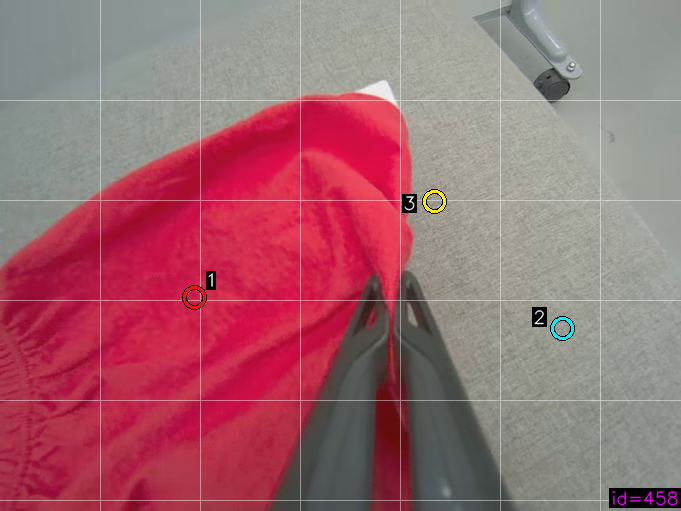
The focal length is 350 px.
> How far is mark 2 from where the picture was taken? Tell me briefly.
Along the camera's viewing axis, mark 2 is 160 mm out.
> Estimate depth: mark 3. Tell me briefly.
Mark 3 appears at a camera distance of 189 mm.
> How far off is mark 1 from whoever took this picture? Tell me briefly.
The depth of mark 1 is 182 mm.
